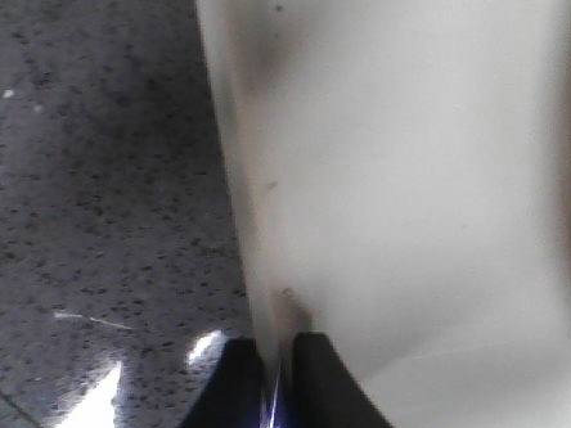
<question>what's the real distance the spot at pixel [21, 276] to the spot at pixel [468, 301]
A rough figure will do.</question>
<answer>Around 159 mm.</answer>
<question>camera to the spot at pixel [310, 25] distance pls
A rough figure will do.</question>
<answer>That's 117 mm.</answer>
<question>Calculate the distance from the spot at pixel [58, 93] to the spot at pixel [369, 352]. A rough figure will do.</question>
<answer>Estimated: 154 mm.</answer>
<question>Compute the norm of the vector from the spot at pixel [116, 413] to the spot at pixel [310, 25]. A rough figure will do.</question>
<answer>Best guess: 166 mm.</answer>
<question>If I'm looking through this camera, how far away is the spot at pixel [369, 352]? A rough figure will do.</question>
<answer>I'd estimate 132 mm.</answer>
<question>Depth to the spot at pixel [116, 413], please. A rough figure will do.</question>
<answer>Roughly 226 mm.</answer>
